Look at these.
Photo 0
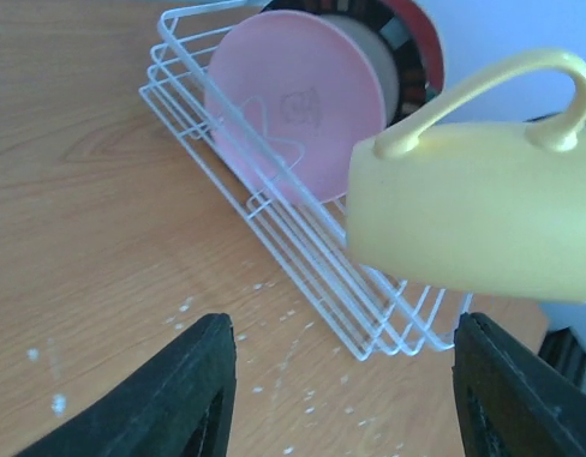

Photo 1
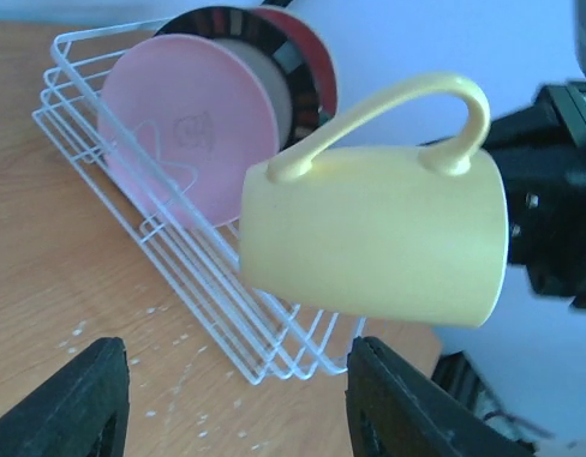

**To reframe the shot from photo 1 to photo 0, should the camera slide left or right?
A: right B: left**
B

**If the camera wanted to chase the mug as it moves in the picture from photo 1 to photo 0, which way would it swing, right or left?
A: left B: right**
B

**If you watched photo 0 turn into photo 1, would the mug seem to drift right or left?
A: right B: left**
B

